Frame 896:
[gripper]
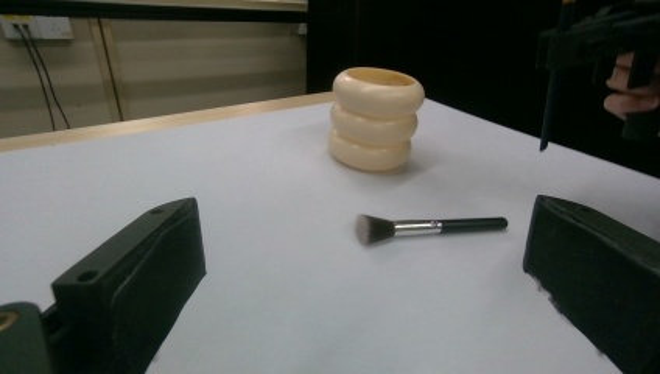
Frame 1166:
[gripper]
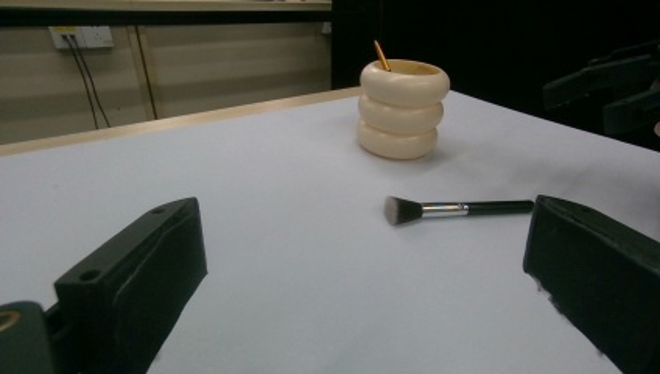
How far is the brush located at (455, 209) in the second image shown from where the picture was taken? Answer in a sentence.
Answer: The brush located at (455, 209) in the second image shown appears at a camera distance of 303 millimetres.
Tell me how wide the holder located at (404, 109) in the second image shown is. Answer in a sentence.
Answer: The holder located at (404, 109) in the second image shown has a width of 98 millimetres.
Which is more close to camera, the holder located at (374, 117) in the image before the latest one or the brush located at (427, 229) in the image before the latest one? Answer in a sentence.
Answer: Measured from the camera, the closer of the holder located at (374, 117) in the image before the latest one and the brush located at (427, 229) in the image before the latest one is the brush.
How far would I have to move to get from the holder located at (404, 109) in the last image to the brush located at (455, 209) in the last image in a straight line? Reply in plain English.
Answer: Straight-line distance, the holder located at (404, 109) in the last image to the brush located at (455, 209) in the last image: 126 millimetres.
